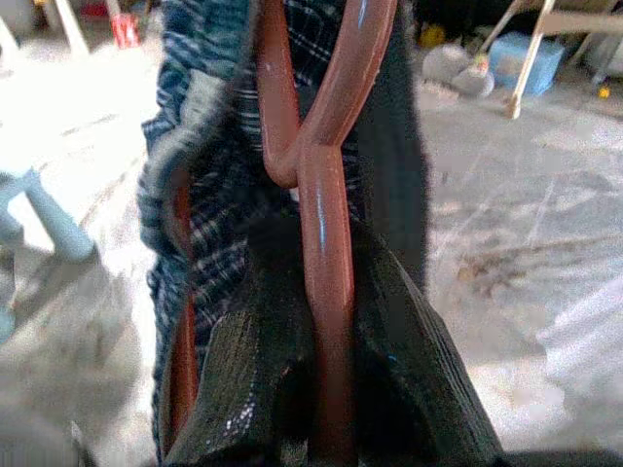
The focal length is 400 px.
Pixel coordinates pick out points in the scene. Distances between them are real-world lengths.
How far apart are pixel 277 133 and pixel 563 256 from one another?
124.6 cm

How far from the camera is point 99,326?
3.053 ft

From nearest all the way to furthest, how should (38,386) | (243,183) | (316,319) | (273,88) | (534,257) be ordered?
(316,319) → (273,88) → (243,183) → (38,386) → (534,257)

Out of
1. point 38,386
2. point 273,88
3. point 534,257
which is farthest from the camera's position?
point 534,257

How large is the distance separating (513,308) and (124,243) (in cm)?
105.6

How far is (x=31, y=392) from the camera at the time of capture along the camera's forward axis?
83.0 cm

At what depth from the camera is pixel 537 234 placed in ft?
3.789

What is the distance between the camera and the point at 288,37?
9.1 centimetres

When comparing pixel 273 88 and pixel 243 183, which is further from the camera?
pixel 243 183

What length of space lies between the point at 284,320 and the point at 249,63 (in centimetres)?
5.8

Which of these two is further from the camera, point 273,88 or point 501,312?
point 501,312

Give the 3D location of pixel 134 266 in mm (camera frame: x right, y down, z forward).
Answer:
(-476, 99, 1056)

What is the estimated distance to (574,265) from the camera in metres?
1.074

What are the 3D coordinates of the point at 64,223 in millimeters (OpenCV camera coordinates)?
(-641, -16, 1016)

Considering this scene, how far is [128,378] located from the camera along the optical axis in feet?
2.773

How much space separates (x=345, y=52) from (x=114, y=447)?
912mm

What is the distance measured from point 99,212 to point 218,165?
1263 mm

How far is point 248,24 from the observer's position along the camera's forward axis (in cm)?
8.5

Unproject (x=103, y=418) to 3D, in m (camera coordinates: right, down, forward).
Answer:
(-0.420, 0.383, 0.791)

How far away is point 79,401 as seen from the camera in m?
0.815

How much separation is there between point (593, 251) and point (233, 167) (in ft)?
4.250

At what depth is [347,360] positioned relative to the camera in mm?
60

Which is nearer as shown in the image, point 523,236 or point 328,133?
point 328,133
